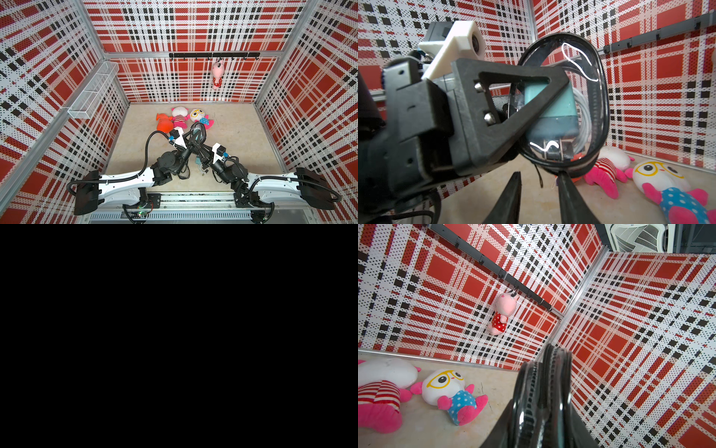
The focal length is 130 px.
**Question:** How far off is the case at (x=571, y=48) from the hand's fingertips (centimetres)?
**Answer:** 10.5

